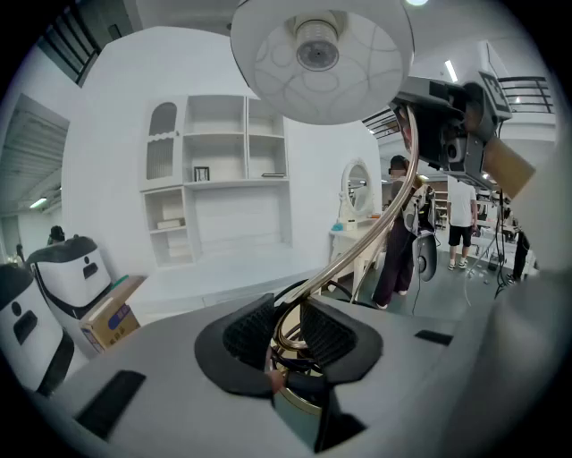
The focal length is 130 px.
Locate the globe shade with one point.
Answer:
(313, 54)

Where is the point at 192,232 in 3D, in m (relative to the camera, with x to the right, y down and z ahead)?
(-0.641, 0.020, 0.807)

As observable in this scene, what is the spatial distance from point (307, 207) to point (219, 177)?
831 mm

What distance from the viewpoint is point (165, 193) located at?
733 mm

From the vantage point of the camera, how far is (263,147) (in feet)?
3.306

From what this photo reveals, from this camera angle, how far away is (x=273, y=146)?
3.315ft

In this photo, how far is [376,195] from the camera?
1.778m

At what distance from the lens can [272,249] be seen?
1.031m

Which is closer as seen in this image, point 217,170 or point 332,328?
point 332,328

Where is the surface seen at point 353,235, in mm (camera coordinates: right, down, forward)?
(651, 64, 1245)

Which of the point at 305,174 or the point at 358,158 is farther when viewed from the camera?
the point at 358,158

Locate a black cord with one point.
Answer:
(287, 291)

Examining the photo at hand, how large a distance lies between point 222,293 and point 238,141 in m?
0.992

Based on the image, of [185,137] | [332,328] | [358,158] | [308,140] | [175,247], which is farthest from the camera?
[358,158]

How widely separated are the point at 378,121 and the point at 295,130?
4.051 m

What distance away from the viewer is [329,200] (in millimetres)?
1417

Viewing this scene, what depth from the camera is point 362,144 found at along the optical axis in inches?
60.43

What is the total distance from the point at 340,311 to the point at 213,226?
1.123m

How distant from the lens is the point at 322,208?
1390 millimetres
